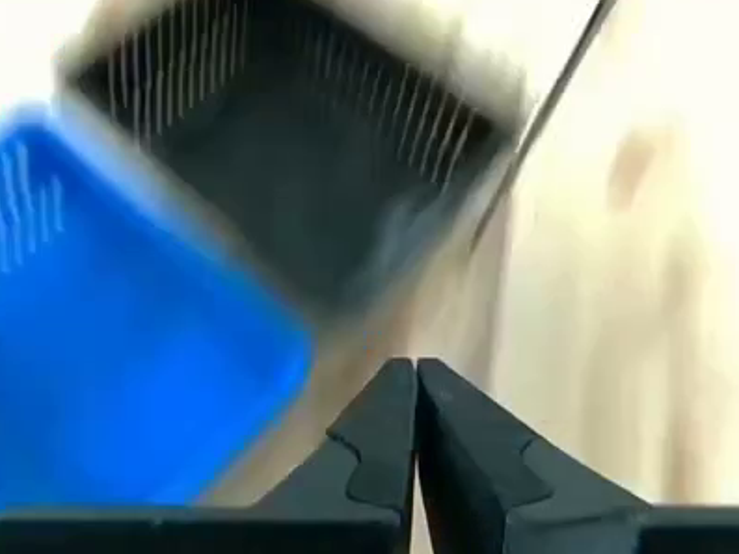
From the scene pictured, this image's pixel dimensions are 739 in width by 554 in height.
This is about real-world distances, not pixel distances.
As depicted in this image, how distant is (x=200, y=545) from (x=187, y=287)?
275 mm

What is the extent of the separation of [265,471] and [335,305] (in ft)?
0.279

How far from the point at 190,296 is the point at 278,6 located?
165mm

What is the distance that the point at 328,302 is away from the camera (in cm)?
30.0

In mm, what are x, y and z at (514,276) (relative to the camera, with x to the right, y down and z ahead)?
(77, 0, 319)

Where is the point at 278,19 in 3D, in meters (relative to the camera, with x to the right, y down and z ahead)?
(-0.051, -0.143, 0.334)

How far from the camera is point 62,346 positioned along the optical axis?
286mm

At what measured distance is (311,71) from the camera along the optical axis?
343mm

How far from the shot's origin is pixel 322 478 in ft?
0.206

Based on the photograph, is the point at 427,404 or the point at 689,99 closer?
the point at 427,404

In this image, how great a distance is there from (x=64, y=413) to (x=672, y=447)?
0.954 ft

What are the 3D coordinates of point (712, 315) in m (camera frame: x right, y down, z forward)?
(0.180, 0.020, 0.316)

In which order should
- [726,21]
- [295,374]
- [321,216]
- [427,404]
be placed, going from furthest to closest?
[726,21]
[321,216]
[295,374]
[427,404]

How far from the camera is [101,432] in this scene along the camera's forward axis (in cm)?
27.4

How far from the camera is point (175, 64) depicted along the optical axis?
0.312 m

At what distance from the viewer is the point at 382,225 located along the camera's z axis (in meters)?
0.314

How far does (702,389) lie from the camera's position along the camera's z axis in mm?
302

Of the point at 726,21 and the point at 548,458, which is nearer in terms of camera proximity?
the point at 548,458

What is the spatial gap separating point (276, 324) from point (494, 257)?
126 mm

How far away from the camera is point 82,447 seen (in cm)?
27.1

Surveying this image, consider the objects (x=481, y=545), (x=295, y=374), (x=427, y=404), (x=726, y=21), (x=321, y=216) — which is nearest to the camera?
(x=481, y=545)

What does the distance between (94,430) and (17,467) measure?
1.40 inches

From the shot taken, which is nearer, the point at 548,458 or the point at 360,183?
the point at 548,458
